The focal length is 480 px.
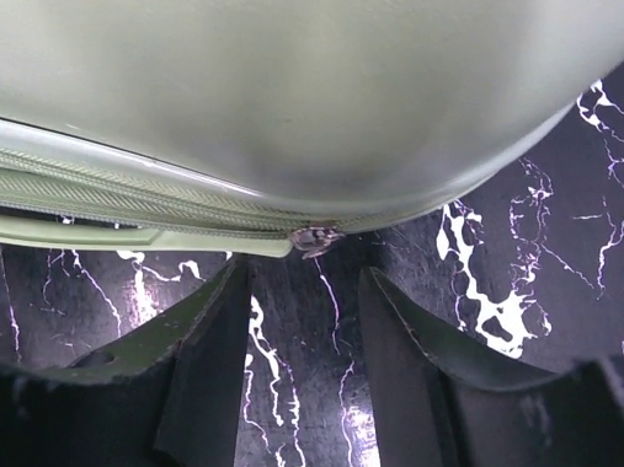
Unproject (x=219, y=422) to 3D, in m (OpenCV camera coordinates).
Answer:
(-0.020, 0.040, 0.104)

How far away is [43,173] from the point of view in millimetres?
138

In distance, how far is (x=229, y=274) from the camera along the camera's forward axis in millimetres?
132

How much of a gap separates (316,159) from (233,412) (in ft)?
0.22

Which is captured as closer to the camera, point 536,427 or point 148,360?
point 536,427

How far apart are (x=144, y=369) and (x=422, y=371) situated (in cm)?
4.2

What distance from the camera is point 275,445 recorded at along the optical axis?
0.877 ft

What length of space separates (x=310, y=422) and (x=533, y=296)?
0.458 ft

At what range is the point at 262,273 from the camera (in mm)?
268

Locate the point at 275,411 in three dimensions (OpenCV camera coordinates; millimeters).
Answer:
(-20, 97, 267)

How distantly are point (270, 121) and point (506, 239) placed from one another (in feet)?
0.67

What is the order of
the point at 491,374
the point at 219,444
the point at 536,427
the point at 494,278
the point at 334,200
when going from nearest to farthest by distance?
1. the point at 536,427
2. the point at 491,374
3. the point at 219,444
4. the point at 334,200
5. the point at 494,278

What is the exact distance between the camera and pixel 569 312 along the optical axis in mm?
264

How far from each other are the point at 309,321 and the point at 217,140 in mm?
174

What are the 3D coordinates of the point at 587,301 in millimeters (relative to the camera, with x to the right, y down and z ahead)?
(150, 37, 263)

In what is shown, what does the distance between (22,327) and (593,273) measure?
0.32 metres

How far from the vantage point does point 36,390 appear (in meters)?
0.04

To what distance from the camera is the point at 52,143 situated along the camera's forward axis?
125mm

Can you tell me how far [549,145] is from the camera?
0.27 metres

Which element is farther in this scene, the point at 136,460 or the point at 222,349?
the point at 222,349

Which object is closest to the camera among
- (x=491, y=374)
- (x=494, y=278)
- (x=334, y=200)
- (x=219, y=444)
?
(x=491, y=374)

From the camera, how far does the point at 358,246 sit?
267 millimetres
